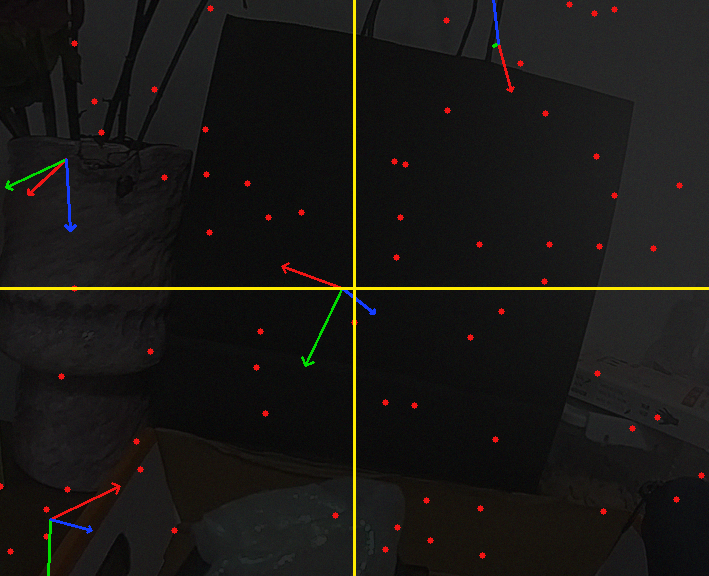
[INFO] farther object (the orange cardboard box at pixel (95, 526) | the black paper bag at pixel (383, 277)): the black paper bag
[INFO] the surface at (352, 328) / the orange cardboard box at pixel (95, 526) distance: 19 cm
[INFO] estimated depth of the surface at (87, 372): 36 cm
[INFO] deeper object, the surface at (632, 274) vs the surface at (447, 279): the surface at (632, 274)
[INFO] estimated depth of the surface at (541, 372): 38 cm
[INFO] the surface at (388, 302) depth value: 38 cm
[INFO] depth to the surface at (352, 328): 38 cm
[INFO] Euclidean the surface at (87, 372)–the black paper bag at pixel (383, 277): 19 cm
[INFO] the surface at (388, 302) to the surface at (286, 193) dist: 9 cm
